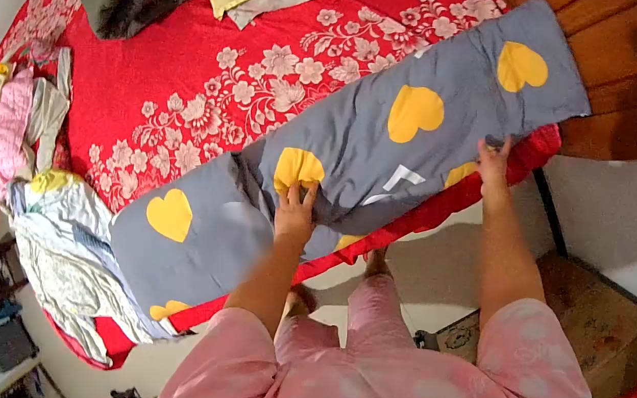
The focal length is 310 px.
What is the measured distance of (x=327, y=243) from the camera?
0.741m

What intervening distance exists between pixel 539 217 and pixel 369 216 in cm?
109.7

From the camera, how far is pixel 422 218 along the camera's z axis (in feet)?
2.418

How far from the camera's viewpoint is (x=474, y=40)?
579 millimetres

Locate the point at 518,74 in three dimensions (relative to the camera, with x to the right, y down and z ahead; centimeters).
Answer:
(45.2, -28.2, 56.7)

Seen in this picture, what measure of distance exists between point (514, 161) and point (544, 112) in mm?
145

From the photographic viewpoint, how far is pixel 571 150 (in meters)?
0.646

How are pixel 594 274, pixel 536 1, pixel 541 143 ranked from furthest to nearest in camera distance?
1. pixel 594 274
2. pixel 541 143
3. pixel 536 1

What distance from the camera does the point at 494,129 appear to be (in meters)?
0.611

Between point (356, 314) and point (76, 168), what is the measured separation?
1.107m

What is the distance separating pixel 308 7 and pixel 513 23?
1.664 feet

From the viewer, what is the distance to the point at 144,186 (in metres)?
0.883

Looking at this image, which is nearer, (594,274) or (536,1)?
(536,1)

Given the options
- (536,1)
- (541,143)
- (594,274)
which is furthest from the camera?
(594,274)

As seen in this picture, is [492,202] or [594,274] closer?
[492,202]

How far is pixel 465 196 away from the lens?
0.720 m

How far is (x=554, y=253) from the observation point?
1.015m

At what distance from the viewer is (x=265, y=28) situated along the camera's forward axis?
0.735m

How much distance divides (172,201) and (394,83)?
57.1 cm

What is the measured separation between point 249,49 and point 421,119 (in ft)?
1.606

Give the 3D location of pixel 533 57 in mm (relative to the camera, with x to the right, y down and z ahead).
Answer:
(474, -314, 526)

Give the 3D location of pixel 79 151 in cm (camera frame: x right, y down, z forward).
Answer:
(-90.9, -15.8, 91.6)
